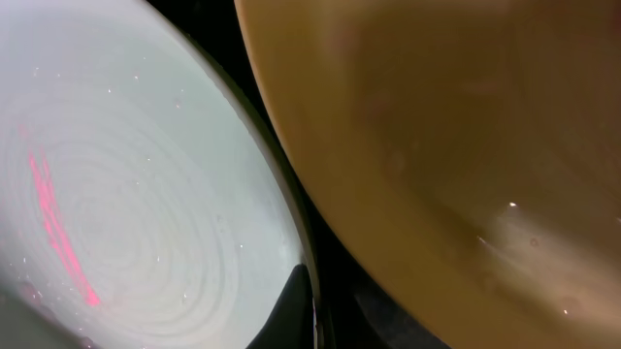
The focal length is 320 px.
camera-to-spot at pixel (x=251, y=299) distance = 110 millimeters.
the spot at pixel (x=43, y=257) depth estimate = 140 millimeters.
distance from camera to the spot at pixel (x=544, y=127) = 64 millimeters.
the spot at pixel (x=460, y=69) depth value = 65 millimeters.
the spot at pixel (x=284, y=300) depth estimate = 72 millimeters.
